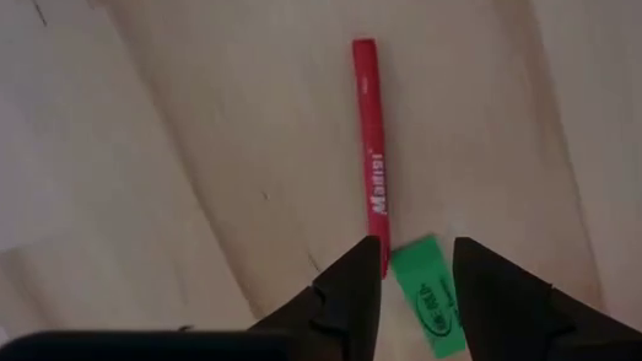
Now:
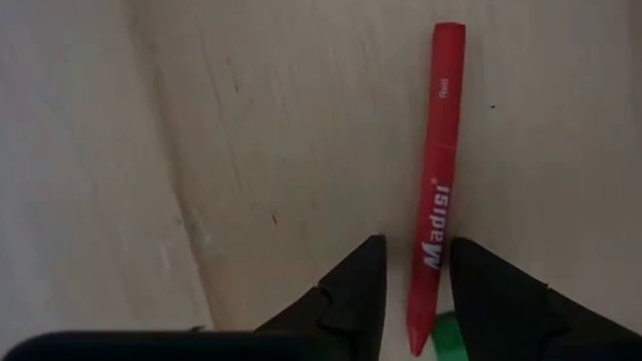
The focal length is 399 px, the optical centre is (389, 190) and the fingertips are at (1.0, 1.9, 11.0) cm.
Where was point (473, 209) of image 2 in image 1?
[404, 167]
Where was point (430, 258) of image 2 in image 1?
[377, 206]
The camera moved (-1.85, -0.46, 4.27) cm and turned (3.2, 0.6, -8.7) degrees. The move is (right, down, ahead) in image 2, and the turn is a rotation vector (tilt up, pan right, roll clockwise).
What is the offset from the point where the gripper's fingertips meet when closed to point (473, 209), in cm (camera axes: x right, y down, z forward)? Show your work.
Match in image 1: (404, 167)
Lens distortion: small
Without the rotation = (404, 167) rotated by (-3.2, -0.6, 8.7) degrees = (401, 191)
Shift in x = 401 − 473 = -72 px
Pixels from centre = 401 − 389 = 12 px
Depth = (focal length × move right − pixels from centre × move ahead) / shift = (399 × (-1.85) − 12 × 4.27) / (-72) = (-738.15 − 51.24) / (-72) = -789.39 / (-72) = 11.0 cm
Right of the camera = (x − centre x) × depth / focal length = (473 − 389) × 11.0 / 399 = 2.3 cm
Down from the camera = (y − centre y) × depth / focal length = (209 − 190) × 11.0 / 399 = 0.5 cm
Offset = (right, down, depth) − fingertips = (2.3, 0.5, 11.0) − (1.0, 1.9, 11.0) = (1.3, -1.4, 0.0) cm
Would closing now pinch that exact spot? maybe
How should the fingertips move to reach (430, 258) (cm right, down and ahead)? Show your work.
Match in image 1: (377, 206)
Lens distortion: small
Without the rotation = (377, 206) rotated by (-3.2, -0.6, 8.7) degrees = (369, 226)
Shift in x = 369 − 430 = -61 px
Pixels from centre = 369 − 389 = -20 px
Depth = (focal length × move right − pixels from centre × move ahead) / shift = (399 × (-1.85) − (-20) × 4.27) / (-61) = (-738.15 − (-85.4)) / (-61) = -652.75 / (-61) = 10.7 cm
Right of the camera = (x − centre x) × depth / focal length = (430 − 389) × 10.7 / 399 = 1.1 cm
Down from the camera = (y − centre y) × depth / focal length = (258 − 190) × 10.7 / 399 = 1.8 cm
Offset = (right, down, depth) − fingertips = (1.1, 1.8, 10.7) − (1.0, 1.9, 11.0) = (0.1, -0.1, -0.3) cm
Would closing now pinch that exact spot? yes
